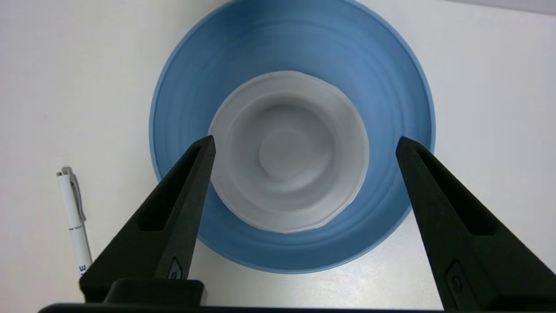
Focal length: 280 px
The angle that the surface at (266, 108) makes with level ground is 34 degrees.
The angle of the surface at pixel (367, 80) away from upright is 75 degrees.
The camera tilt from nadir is 3 degrees.
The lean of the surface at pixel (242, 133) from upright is 59 degrees.
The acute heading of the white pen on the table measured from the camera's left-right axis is 78 degrees.
